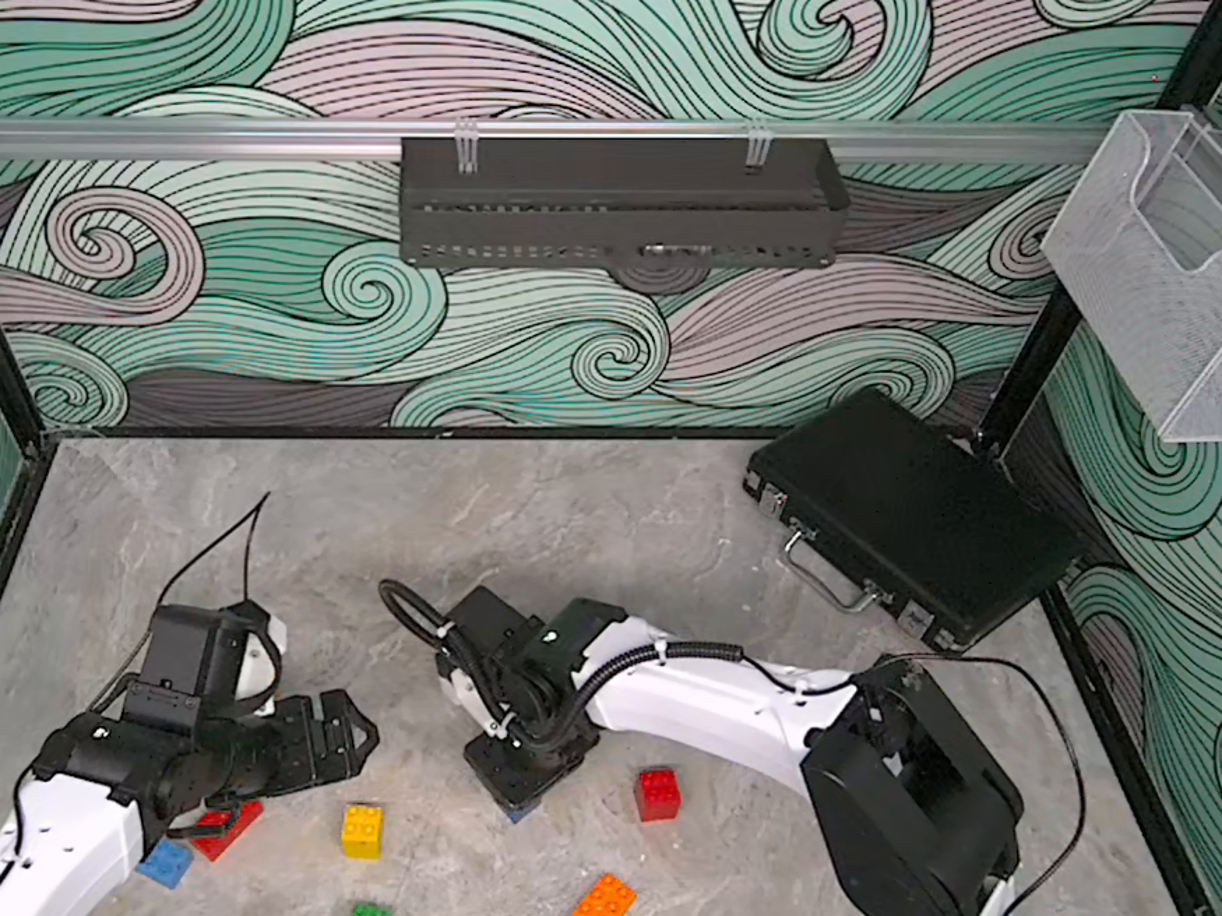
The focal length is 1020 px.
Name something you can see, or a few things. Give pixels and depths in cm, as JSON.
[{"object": "yellow square lego brick", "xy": [363, 828], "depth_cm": 88.0}]
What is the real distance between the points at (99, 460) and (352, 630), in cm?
40.5
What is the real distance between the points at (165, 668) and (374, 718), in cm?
37.8
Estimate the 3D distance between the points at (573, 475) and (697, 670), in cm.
61.2
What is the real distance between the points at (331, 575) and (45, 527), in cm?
33.7
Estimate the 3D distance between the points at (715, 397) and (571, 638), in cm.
64.9
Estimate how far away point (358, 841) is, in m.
0.878
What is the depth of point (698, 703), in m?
0.591
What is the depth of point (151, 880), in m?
0.883
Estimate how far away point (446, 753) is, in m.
0.970
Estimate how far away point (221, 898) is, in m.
0.879
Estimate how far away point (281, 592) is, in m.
1.096
